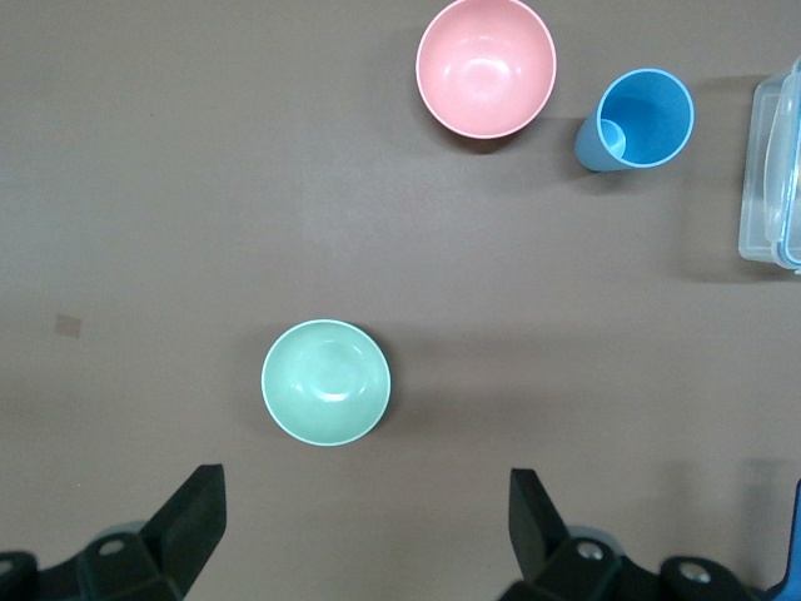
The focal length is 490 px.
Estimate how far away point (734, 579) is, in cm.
9.3
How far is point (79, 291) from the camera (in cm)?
55.6
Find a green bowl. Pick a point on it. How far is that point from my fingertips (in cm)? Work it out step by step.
Where the fingertips would meet: pixel (371, 478), depth ≈ 16.4 cm
Green bowl: pixel (327, 372), depth ≈ 55.2 cm
Ahead = object depth - fingertip depth = 55.2 - 16.4 = 38.8 cm
Right of the fingertips ≈ -7.6 cm
Down from the fingertips ≈ 2.0 cm
Distance = √(ahead² + right² + down²) = √(38.8² + (-7.6)² + 2.0²) = 39.6 cm
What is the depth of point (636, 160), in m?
0.477
